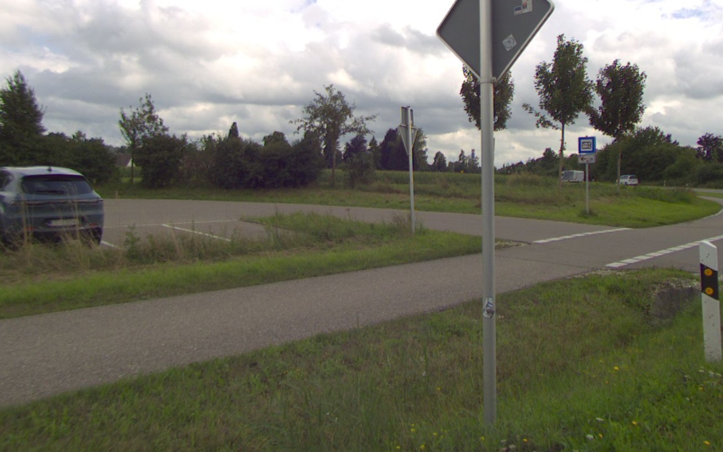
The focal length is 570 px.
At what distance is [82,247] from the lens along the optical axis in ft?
32.7

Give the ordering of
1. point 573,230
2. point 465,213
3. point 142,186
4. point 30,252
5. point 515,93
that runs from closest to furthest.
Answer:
point 30,252, point 573,230, point 465,213, point 515,93, point 142,186

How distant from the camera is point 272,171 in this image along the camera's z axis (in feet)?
99.7

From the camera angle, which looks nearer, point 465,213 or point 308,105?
point 465,213

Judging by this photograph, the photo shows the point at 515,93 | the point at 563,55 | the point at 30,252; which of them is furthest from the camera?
the point at 515,93

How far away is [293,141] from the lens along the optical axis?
30.6 meters

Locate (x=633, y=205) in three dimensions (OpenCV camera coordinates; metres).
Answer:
(11.95, -0.91, 25.42)

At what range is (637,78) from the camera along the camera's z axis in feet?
96.4

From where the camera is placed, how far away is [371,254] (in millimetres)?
11120

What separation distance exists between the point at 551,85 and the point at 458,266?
17.4 meters

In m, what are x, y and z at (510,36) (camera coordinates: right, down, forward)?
(0.92, -1.13, 3.47)

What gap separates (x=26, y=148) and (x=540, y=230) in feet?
89.3

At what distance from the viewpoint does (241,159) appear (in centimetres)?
2928

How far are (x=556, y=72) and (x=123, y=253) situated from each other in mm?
19589

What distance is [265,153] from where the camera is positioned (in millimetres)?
29713

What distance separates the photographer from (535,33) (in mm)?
3403

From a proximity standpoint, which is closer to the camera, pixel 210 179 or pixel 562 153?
pixel 562 153

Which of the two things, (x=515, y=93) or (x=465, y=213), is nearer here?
(x=465, y=213)

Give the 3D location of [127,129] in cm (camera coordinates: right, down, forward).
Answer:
(-1226, -488, 2943)

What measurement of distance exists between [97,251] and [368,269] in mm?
4919

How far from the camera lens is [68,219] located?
10.6 m

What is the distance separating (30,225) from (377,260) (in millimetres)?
6003

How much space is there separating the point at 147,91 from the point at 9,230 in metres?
22.7
